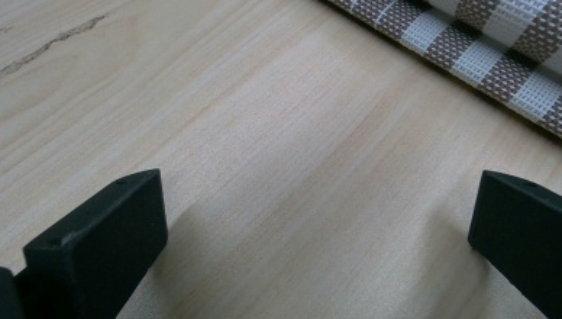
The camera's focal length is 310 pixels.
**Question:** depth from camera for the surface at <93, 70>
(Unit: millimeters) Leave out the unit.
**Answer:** 129

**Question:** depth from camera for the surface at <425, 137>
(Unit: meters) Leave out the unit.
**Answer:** 0.112

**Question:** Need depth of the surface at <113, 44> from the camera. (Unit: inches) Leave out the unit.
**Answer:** 5.3

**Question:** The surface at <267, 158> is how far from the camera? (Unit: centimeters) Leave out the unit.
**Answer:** 10.9

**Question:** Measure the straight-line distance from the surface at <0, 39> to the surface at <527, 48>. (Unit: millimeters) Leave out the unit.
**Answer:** 208

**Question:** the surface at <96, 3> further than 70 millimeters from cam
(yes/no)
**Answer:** yes

